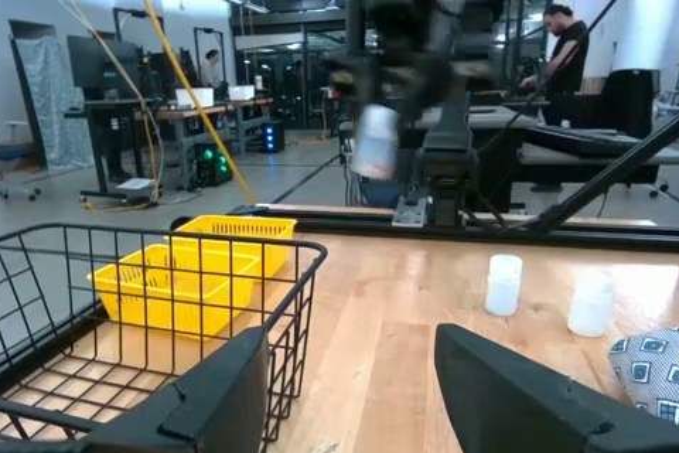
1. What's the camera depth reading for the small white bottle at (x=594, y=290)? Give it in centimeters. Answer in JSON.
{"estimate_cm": 44}
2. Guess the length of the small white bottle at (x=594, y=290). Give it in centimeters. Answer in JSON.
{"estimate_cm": 7}
